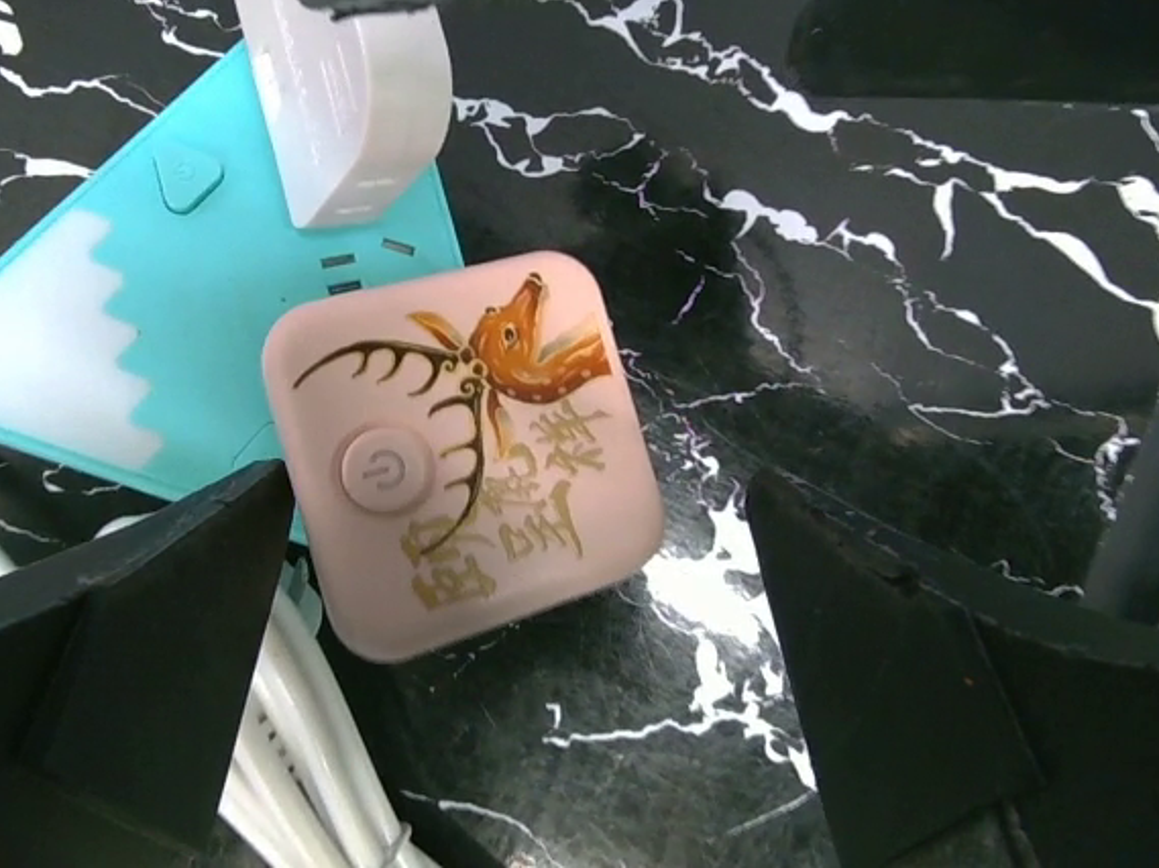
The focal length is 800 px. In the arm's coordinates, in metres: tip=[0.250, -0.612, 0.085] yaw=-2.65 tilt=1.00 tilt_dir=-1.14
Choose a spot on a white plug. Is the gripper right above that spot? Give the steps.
White plug: at (337, 84)
Going straight down, the gripper lands at: (522, 489)
Error right in the picture ≈ -0.035 m
Error up in the picture ≈ 0.070 m
Picture right, in the arm's axes = (cos(yaw), sin(yaw)) = (cos(-2.65), sin(-2.65)) = (-0.882, -0.472)
Picture up, in the arm's axes = (-sin(yaw), cos(yaw)) = (0.472, -0.882)
Move = error right × picture right + error up × picture up = -0.035 × (-0.882, -0.472) + 0.070 × (0.472, -0.882) = (0.064, -0.045) m
New position = tip + move = (0.250, -0.612) + (0.064, -0.045) = (0.314, -0.657) m
Distance to move = √(0.064² + (-0.045)²) = 0.078 m
Lined up (within 0.02 m)? 0.078 ≥ 0.02, so no
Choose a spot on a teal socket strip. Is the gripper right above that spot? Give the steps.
Teal socket strip: at (100, 318)
Going straight down, the gripper lands at: (522, 489)
Error right in the picture ≈ -0.087 m
Error up in the picture ≈ 0.034 m
Picture right, in the arm's axes = (cos(yaw), sin(yaw)) = (cos(-2.65), sin(-2.65)) = (-0.882, -0.472)
Picture up, in the arm's axes = (-sin(yaw), cos(yaw)) = (0.472, -0.882)
Move = error right × picture right + error up × picture up = -0.087 × (-0.882, -0.472) + 0.034 × (0.472, -0.882) = (0.093, 0.011) m
New position = tip + move = (0.250, -0.612) + (0.093, 0.011) = (0.343, -0.601) m
Distance to move = √(0.093² + 0.011²) = 0.094 m
Lined up (within 0.02 m)? 0.094 ≥ 0.02, so no
